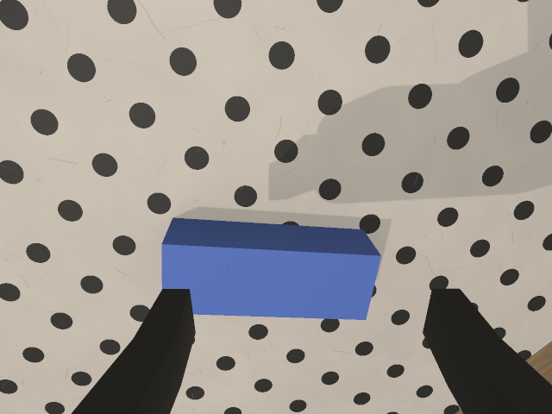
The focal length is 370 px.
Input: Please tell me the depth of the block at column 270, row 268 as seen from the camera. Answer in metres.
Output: Looks like 0.191 metres.
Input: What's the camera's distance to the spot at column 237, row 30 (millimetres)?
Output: Roughly 177 millimetres from the viewpoint.
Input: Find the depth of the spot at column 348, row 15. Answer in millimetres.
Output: Close to 178 millimetres.
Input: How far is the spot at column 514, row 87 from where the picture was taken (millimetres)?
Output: That's 198 millimetres.
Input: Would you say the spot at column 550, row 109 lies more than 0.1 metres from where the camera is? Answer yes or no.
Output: Yes
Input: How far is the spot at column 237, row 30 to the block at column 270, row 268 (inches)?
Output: About 4.6 inches apart.
